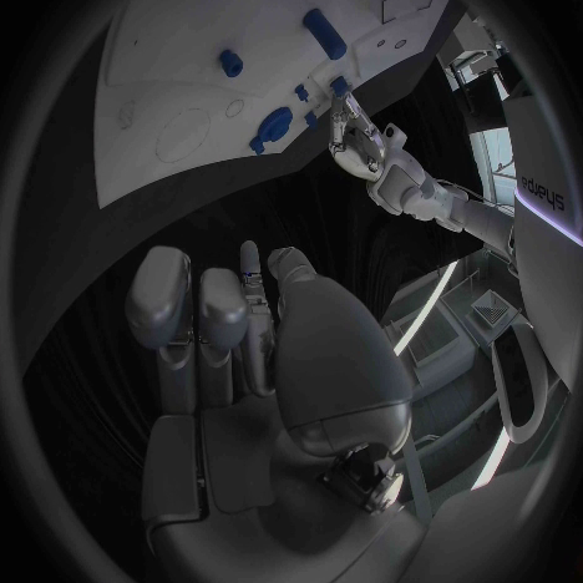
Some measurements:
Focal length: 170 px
1. Would the spot at (381, 278) be more than 300 centimeters from the camera in this shot? Yes or no?
No.
2. i need the depth for the spot at (278, 106)
(in centimetres) Reply in plain English.
17.9 centimeters, roughly.
3. The spot at (355, 269) vs the spot at (163, 150), which is nearer the lens? Reply in plain English.
That would be the spot at (163, 150).
4. Say the depth of the spot at (146, 196). (in centimetres) Reply in plain English.
Around 14.9 centimeters.
5. If I'm looking through this camera, how far away is the spot at (209, 168) in centimetres? Reply in plain English.
22.0 centimeters from the camera.
6. What's the distance from my viewpoint to the spot at (249, 138) in centimetres? Reply in plain English.
Maybe 21.6 centimeters.
